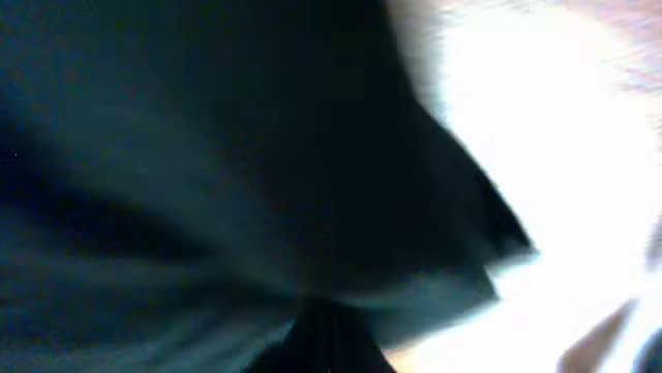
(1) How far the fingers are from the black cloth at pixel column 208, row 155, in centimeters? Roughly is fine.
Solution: 5 centimetres.
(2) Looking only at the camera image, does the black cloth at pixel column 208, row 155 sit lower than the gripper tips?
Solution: No.
